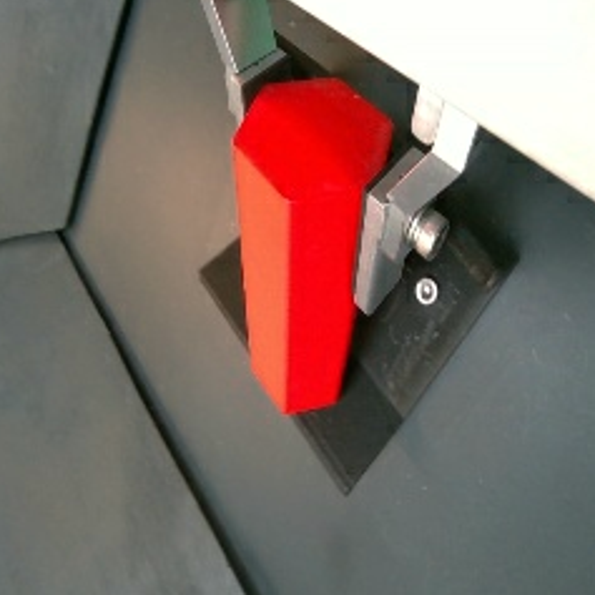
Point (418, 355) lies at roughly 187 mm from the camera.
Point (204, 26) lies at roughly 254 mm from the camera.
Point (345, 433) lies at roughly 189 mm from the camera.
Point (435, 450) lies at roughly 192 mm from the camera.
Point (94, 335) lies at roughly 325 mm from the camera.
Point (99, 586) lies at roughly 259 mm from the camera.
